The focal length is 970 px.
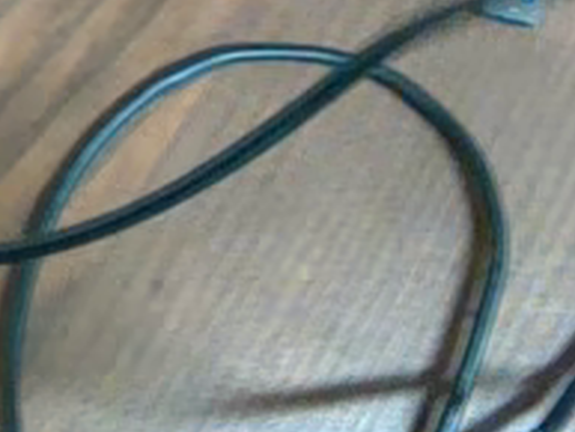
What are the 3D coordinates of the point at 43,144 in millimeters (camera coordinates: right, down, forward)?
(-63, -18, 246)

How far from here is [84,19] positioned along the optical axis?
0.25 meters

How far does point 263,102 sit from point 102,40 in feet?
0.15

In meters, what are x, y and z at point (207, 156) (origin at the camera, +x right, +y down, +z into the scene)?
(-0.021, -0.015, 0.252)

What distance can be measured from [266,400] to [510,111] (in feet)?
0.32

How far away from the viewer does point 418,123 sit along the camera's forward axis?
0.26 metres

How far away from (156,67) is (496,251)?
0.314 feet

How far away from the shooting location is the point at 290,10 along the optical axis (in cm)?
26.3

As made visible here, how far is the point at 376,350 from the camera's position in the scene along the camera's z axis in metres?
0.25

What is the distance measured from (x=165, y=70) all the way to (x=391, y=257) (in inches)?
2.91

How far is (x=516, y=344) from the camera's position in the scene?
258 mm

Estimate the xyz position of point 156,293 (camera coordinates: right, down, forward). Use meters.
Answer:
(-0.033, 0.019, 0.244)

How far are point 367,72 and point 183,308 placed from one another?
78 millimetres

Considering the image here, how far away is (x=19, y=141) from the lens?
245 mm

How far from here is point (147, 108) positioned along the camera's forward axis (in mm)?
252

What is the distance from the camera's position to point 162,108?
0.829ft

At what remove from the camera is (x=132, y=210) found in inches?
9.71

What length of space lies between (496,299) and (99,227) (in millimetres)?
98
